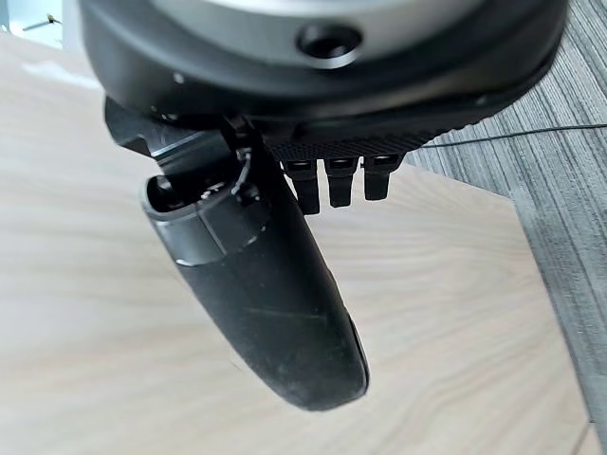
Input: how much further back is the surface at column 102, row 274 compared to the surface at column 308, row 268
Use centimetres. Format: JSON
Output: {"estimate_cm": 11.0}
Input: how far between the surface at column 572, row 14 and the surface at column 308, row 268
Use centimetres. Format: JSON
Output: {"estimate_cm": 94.4}
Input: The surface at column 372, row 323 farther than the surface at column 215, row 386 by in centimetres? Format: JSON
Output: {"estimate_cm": 9.7}
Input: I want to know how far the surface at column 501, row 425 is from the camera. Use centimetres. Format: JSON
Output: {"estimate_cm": 35.0}
